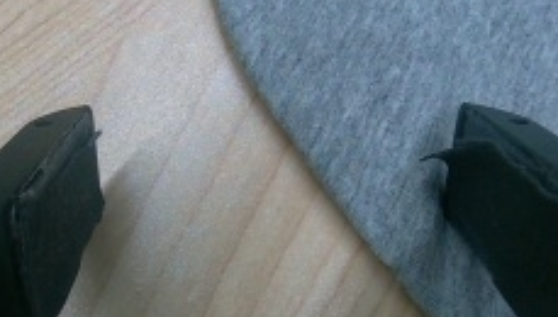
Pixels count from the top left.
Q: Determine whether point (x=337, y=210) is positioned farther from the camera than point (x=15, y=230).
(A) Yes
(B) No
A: (A)
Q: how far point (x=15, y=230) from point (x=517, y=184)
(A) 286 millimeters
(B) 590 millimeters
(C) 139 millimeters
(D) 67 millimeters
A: (D)
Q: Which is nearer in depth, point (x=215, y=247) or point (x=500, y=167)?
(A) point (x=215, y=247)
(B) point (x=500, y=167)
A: (B)
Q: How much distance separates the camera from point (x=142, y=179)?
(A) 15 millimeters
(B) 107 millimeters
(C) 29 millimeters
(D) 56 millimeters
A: (B)
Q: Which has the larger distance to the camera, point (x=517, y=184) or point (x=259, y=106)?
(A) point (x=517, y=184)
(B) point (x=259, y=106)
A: (B)
